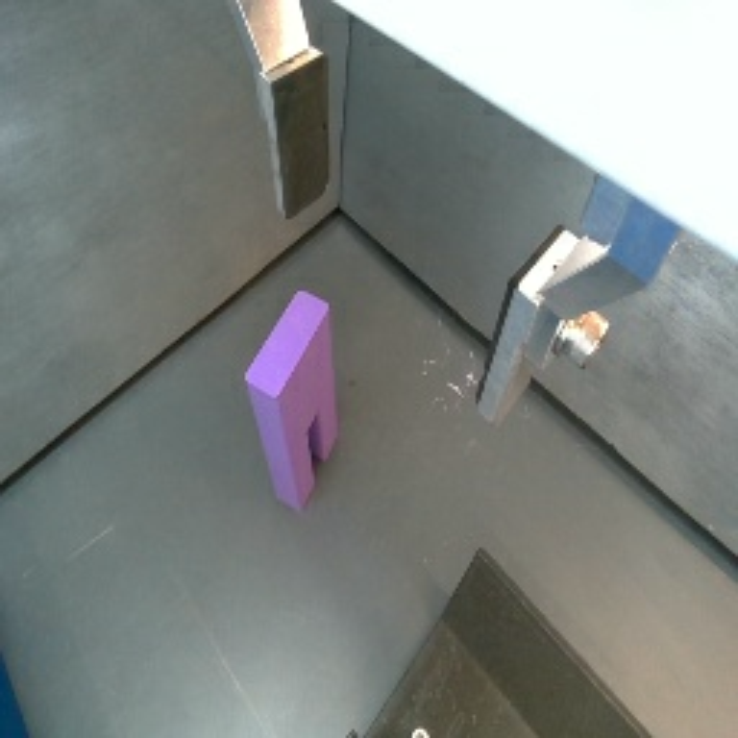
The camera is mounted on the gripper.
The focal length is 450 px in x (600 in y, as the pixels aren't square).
more distant of the surface at (491,295) / the surface at (684,647): the surface at (491,295)
the surface at (684,647) ↔ the surface at (491,295) distance: 20.7 centimeters
camera depth of the surface at (540,384): 33.1 centimeters
real distance the surface at (50,220) to the surface at (540,384): 35.8 centimeters
Euclidean distance the surface at (64,575) to the surface at (177,451): 8.6 centimeters
estimated depth of the surface at (50,220): 31.0 centimeters
farther one between the surface at (64,575) and the surface at (554,370): the surface at (554,370)
